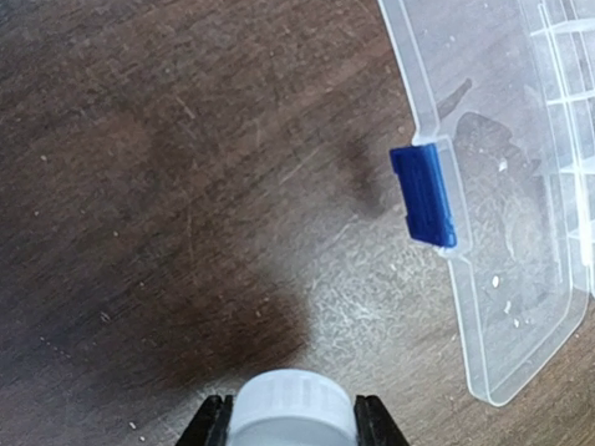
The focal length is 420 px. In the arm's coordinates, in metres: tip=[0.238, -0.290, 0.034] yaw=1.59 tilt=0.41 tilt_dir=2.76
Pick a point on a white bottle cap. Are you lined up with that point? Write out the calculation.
White bottle cap: at (291, 437)
Where the gripper would land: (292, 418)
Gap right in the picture ~ -0.004 m
Gap up in the picture ~ 0.007 m, after correcting for the viewing angle (in raw pixels, the point is below the landing spot)
Picture right, in the arm's axes = (cos(yaw), sin(yaw)) = (cos(1.59), sin(1.59)) = (-0.019, 1.000)
Picture up, in the arm's axes = (-sin(yaw), cos(yaw)) = (-1.000, -0.019)
Move = gap right * picture right + gap up * picture up = -0.004 * (-0.019, 1.000) + 0.007 * (-1.000, -0.019) = (-0.007, -0.004) m
Goal = tip + move = (0.238, -0.290) + (-0.007, -0.004) = (0.231, -0.294) m
Length of the move = sqrt((-0.007)**2 + (-0.004)**2) = 0.008 m
Lined up (within 0.02 m)? 0.008 < 0.02, so yes
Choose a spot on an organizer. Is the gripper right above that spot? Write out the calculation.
Organizer: at (534, 170)
Where the gripper would land: (292, 418)
Gap right in the picture ~ 0.088 m
Gap up in the picture ~ 0.062 m
Picture right, in the arm's axes = (cos(yaw), sin(yaw)) = (cos(1.59), sin(1.59)) = (-0.019, 1.000)
Picture up, in the arm's axes = (-sin(yaw), cos(yaw)) = (-1.000, -0.019)
Move = gap right * picture right + gap up * picture up = 0.088 * (-0.019, 1.000) + 0.062 * (-1.000, -0.019) = (-0.064, 0.087) m
Goal = tip + move = (0.238, -0.290) + (-0.064, 0.087) = (0.174, -0.203) m
Length of the move = sqrt((-0.064)**2 + 0.087**2) = 0.108 m
Lined up (within 0.02 m)? 0.108 >= 0.02, so no
